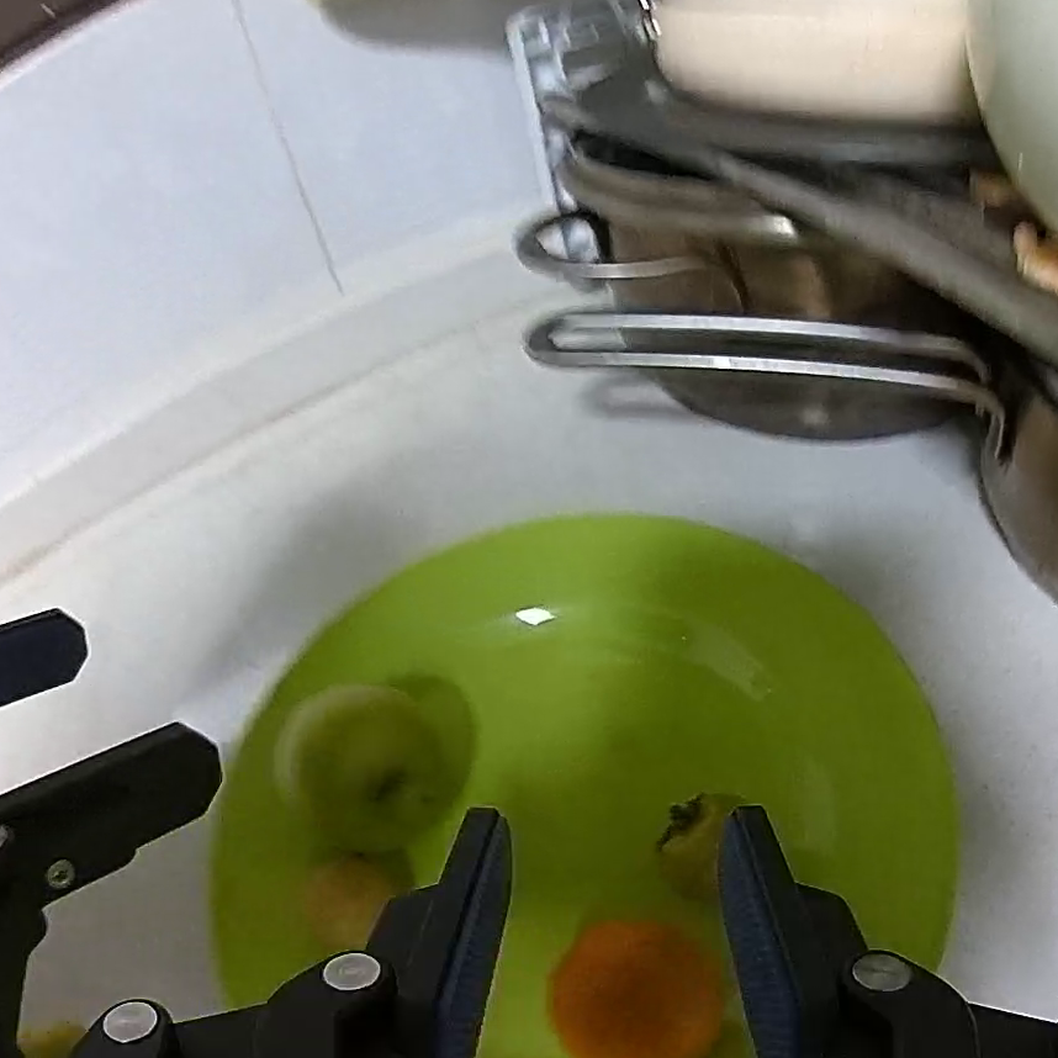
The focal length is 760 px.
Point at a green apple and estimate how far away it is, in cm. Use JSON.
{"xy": [370, 768], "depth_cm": 19.1}
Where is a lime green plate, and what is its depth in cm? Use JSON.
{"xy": [728, 639], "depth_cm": 24.0}
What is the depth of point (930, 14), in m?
0.161
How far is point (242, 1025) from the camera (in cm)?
6.9
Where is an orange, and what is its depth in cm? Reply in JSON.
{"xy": [635, 1000], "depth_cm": 15.1}
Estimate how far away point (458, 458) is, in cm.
33.3
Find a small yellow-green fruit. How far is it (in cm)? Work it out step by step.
Position in the image: (693, 836)
Edge pixels: (679, 892), (708, 793)
Size in the image = √((708 - 679)² + (892 - 793)²) = 103 px
Real size ≈ 2.6 cm
Depth = focal length · real size / size in the image = 760 · 2.6 / 103 = 19.2 cm
